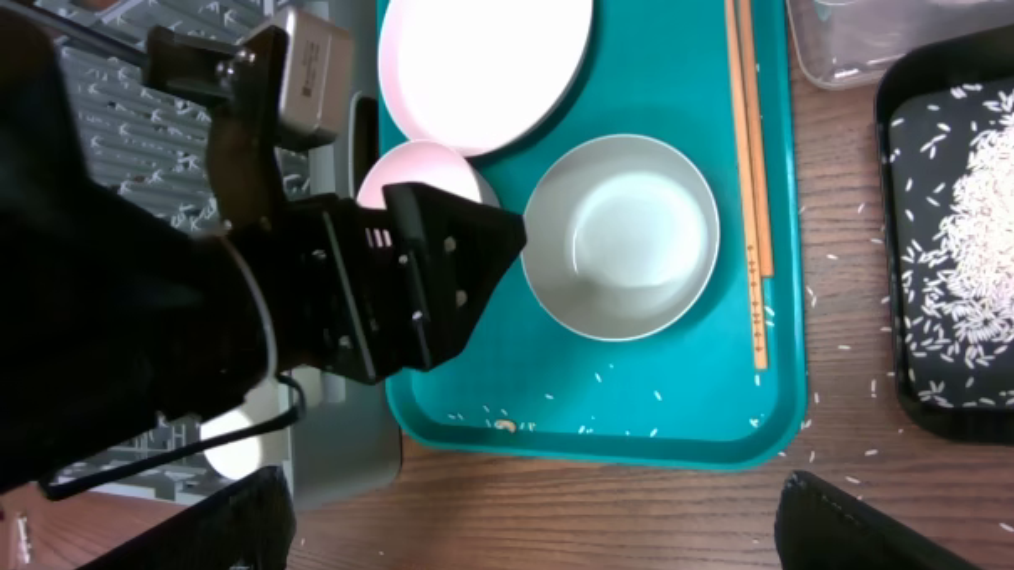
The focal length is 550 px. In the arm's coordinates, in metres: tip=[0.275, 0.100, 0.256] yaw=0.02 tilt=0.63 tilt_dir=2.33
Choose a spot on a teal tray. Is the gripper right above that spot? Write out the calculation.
Teal tray: at (572, 386)
Where the gripper would land: (725, 366)
Offset right in the picture ≈ -0.100 m
Offset up in the picture ≈ -0.019 m
Picture right, in the arm's axes = (cos(yaw), sin(yaw)) = (cos(0.02), sin(0.02)) = (1.000, 0.020)
Picture up, in the arm's axes = (-sin(yaw), cos(yaw)) = (-0.020, 1.000)
Move = offset right * picture right + offset up * picture up = -0.100 * (1.000, 0.020) + (-0.019) * (-0.020, 1.000) = (-0.100, -0.021) m
Goal = tip + move = (0.275, 0.100) + (-0.100, -0.021) = (0.175, 0.079) m
Distance to move = sqrt((-0.100)^2 + (-0.021)^2) = 0.102 m
Lined up (within 0.02 m)? 0.102 >= 0.02, so no
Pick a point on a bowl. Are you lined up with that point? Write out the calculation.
Bowl: at (478, 57)
Where the gripper would land: (725, 366)
Offset right in the picture ≈ -0.178 m
Offset up in the picture ≈ 0.227 m
Picture right, in the arm's axes = (cos(yaw), sin(yaw)) = (cos(0.02), sin(0.02)) = (1.000, 0.020)
Picture up, in the arm's axes = (-sin(yaw), cos(yaw)) = (-0.020, 1.000)
Move = offset right * picture right + offset up * picture up = -0.178 * (1.000, 0.020) + 0.227 * (-0.020, 1.000) = (-0.183, 0.223) m
Goal = tip + move = (0.275, 0.100) + (-0.183, 0.223) = (0.092, 0.323) m
Distance to move = sqrt((-0.183)^2 + 0.223^2) = 0.288 m
Lined up (within 0.02 m)? 0.288 >= 0.02, so no
